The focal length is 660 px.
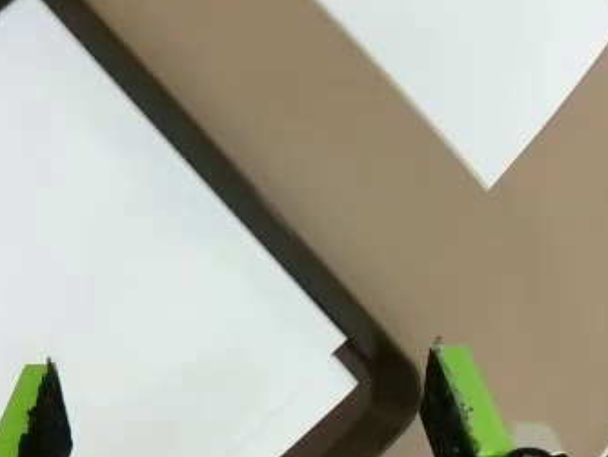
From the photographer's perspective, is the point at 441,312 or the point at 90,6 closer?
the point at 90,6

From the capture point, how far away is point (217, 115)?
1.330ft

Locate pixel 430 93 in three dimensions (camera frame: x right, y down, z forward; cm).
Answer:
(8.8, -9.0, 44.1)

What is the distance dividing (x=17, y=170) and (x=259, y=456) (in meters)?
0.229

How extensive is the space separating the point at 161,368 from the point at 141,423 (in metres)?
0.036

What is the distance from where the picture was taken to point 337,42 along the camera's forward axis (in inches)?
16.85

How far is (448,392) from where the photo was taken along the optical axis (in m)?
0.137

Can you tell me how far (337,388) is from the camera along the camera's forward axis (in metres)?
0.402

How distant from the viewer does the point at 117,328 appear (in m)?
0.376

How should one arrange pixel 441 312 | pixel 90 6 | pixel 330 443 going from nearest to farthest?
1. pixel 90 6
2. pixel 330 443
3. pixel 441 312

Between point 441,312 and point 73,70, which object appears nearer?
point 73,70

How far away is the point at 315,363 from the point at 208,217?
0.111 m

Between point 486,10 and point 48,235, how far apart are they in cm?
34.4

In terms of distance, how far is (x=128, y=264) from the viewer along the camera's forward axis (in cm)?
38.0

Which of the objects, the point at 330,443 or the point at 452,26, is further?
the point at 452,26

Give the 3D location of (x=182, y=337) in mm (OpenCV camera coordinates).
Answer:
(-71, 66, 385)

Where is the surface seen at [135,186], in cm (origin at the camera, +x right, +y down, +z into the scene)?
(-10.1, -2.5, 38.5)

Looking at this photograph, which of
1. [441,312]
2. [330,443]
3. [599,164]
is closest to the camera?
[330,443]

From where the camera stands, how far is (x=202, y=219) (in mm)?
392

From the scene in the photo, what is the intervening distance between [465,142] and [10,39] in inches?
12.20

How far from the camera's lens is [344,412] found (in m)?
0.402

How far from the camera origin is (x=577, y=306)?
0.456 metres

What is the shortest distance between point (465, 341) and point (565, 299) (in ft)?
0.285
